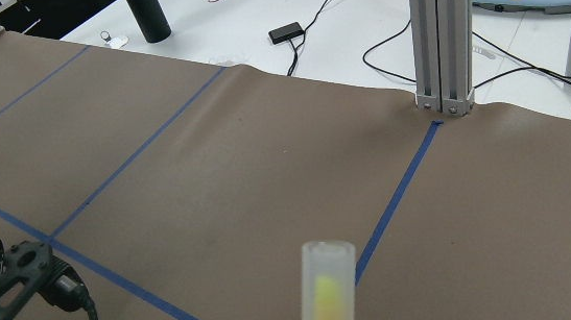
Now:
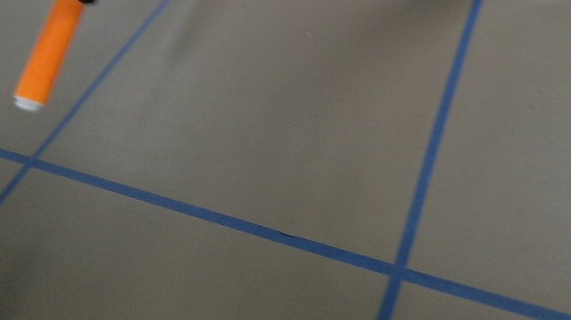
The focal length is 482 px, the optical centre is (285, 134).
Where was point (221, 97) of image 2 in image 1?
[203, 200]
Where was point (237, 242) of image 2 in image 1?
out of view
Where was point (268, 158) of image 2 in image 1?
[225, 260]
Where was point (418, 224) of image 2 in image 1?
out of view
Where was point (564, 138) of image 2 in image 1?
[470, 271]
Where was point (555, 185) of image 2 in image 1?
[451, 315]
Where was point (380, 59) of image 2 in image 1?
[336, 180]
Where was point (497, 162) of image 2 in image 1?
[407, 287]
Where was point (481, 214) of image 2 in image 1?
out of view
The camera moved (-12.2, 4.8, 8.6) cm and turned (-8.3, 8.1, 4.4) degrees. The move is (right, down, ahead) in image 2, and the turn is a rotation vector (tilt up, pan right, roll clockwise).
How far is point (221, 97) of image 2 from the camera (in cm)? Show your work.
Same point in image 1: (203, 200)
Lens distortion: small
With the camera's turn undone = (203, 200) rotated by (8.3, -8.1, -4.4) degrees = (135, 140)
Disparity in x = 135 - 221 = -86 px
Pixels from centre = 135 - 285 = -150 px
Depth = (focal length * move right - pixels from centre * move ahead) / disparity = (482 * (-12.2) - (-150) * 8.6) / (-86) = (-5880.4 - (-1290)) / (-86) = -4590.4 / (-86) = 53.4 cm
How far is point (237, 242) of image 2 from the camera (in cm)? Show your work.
Same point in image 1: out of view, so can't triangulate
Estimated depth ≈ 41.3 cm
